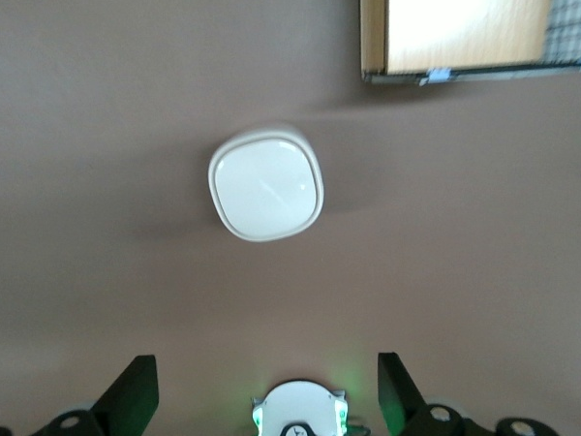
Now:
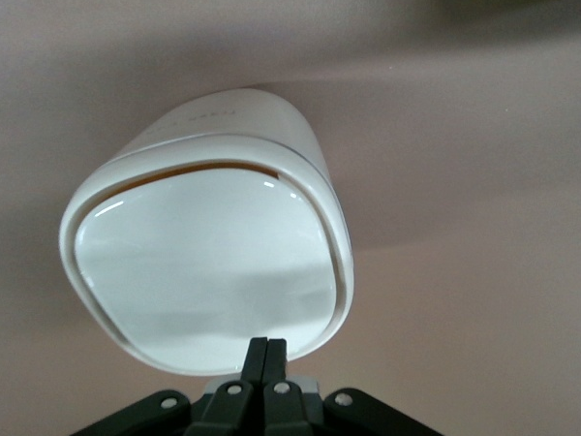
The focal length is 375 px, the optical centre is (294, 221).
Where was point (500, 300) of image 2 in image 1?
[420, 249]
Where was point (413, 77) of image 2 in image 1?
[356, 118]
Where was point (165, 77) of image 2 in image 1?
[237, 117]
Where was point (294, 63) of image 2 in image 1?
[299, 111]
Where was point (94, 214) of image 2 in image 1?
[224, 158]
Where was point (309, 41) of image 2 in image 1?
[306, 101]
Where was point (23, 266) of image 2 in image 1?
[143, 221]
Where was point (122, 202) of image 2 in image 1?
[234, 153]
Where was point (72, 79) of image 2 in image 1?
[192, 117]
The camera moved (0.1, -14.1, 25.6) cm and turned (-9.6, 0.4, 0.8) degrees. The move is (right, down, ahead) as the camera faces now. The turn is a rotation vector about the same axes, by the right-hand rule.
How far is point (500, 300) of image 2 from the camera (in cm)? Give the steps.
Match in image 1: (420, 249)
Lens distortion: small
Without the rotation = (420, 249) rotated by (9.6, -0.4, -0.8) degrees = (417, 184)
Disparity in y = 184 − 300 = -116 px
Pixels from centre = 184 − 221 = -37 px
Depth = (focal length × move down − pixels from centre × move ahead) ÷ disparity = (375 × (-14.1) − (-37) × 25.6) ÷ (-116) = (-5287.5 − (-947.2)) ÷ (-116) = -4340.3 ÷ (-116) = 37.4 cm
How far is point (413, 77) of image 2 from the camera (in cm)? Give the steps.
Match in image 1: (356, 118)
Lens distortion: small
Without the rotation = (356, 118) rotated by (9.6, -0.4, -0.8) degrees = (355, 46)
Disparity in x = 355 − 413 = -58 px
Pixels from centre = 355 − 294 = 61 px
Depth = (focal length × move right − pixels from centre × move ahead) ÷ disparity = (375 × 0.1 − 61 × 25.6) ÷ (-58) = (37.5 − 1561.6) ÷ (-58) = -1524.1 ÷ (-58) = 26.3 cm
